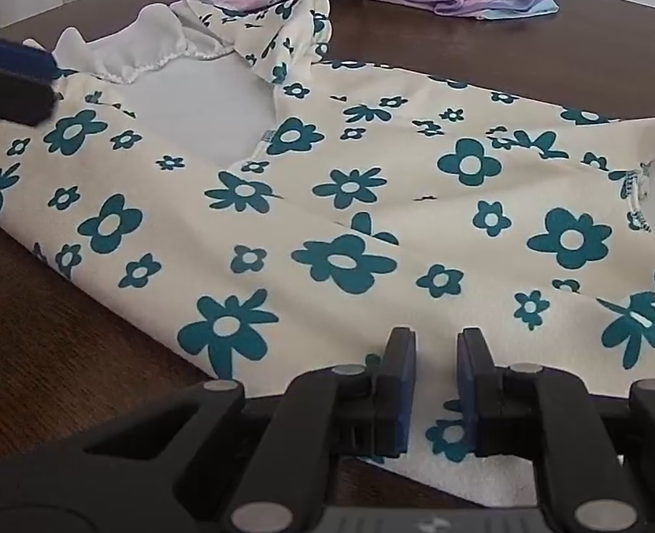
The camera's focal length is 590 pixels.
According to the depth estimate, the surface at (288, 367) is 161 millimeters from the camera.
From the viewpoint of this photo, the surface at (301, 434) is 79 millimeters away.
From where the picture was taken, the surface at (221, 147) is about 286 millimeters away.
